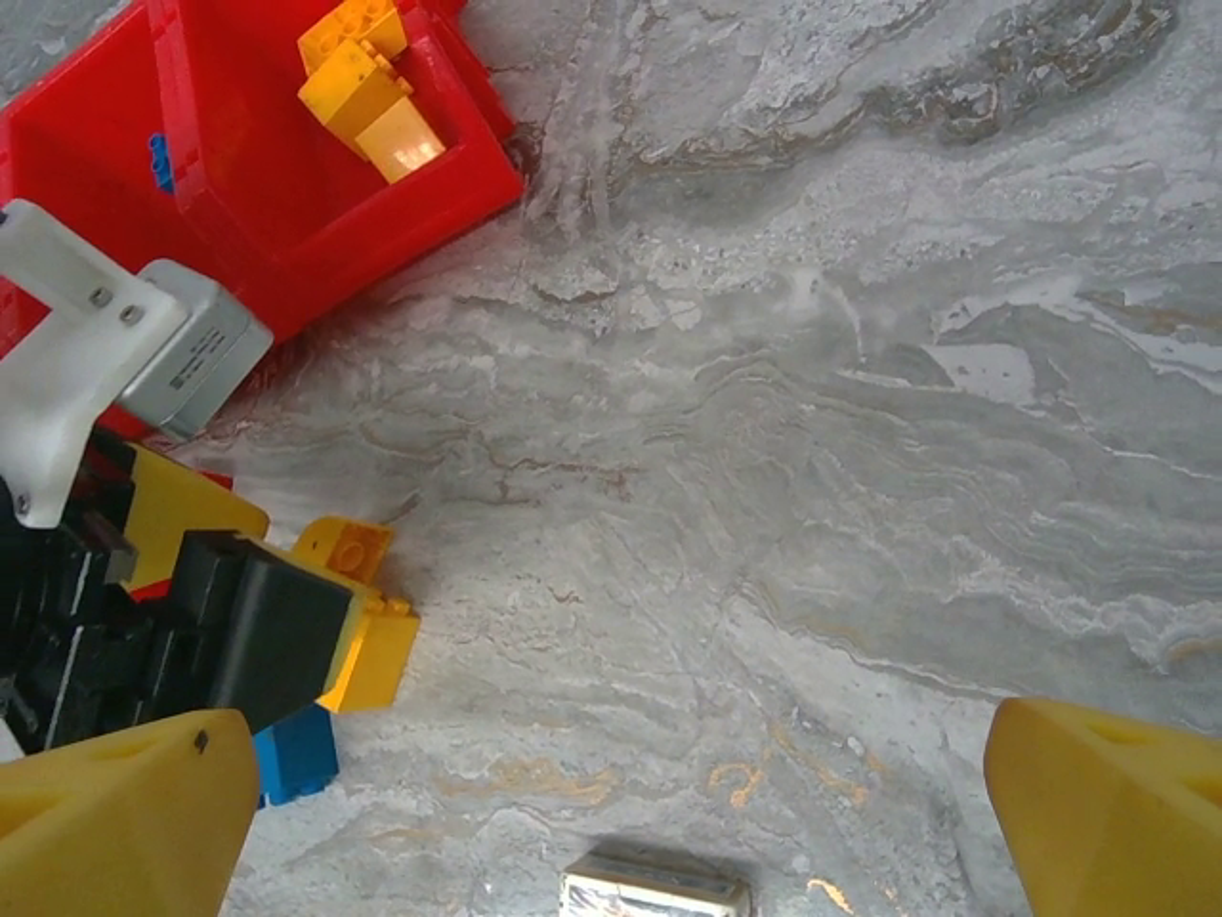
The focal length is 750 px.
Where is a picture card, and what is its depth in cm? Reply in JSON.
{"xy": [650, 889], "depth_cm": 23.5}
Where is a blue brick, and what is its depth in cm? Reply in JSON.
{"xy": [296, 755], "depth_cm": 29.5}
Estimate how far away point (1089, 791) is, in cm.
7.5
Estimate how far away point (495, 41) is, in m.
0.366
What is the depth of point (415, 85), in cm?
35.3
